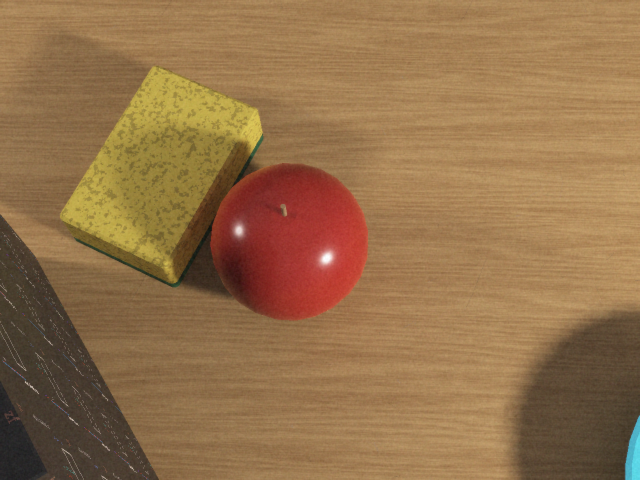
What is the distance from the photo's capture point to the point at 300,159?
0.632m

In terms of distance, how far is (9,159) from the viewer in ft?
2.100

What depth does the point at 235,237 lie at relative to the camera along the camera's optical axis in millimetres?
542

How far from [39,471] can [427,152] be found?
0.392 meters

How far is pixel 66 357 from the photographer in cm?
47.5

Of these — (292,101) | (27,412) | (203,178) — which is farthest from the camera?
(292,101)

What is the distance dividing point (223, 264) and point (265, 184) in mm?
46

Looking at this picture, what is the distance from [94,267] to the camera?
61.4cm

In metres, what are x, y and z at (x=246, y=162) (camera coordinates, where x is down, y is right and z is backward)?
(-0.045, -0.042, -0.627)

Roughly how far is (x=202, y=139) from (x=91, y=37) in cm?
12.2

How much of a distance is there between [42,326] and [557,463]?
27.4cm

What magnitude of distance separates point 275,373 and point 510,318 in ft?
0.429

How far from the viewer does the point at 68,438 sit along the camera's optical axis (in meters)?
0.347

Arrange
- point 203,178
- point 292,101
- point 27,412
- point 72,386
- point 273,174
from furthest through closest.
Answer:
point 292,101 > point 203,178 > point 273,174 > point 72,386 > point 27,412

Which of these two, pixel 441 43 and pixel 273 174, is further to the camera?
pixel 441 43

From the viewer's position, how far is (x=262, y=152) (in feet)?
2.083

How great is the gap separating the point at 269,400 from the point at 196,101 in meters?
0.170

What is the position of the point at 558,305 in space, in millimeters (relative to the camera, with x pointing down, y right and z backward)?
(36, 130, -594)

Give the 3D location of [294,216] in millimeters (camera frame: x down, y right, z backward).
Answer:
(-12, -13, -537)

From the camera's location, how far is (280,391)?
0.584 meters

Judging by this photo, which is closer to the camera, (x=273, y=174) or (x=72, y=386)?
(x=72, y=386)

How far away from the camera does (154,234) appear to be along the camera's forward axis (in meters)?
0.581

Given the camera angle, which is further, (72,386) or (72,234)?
(72,234)
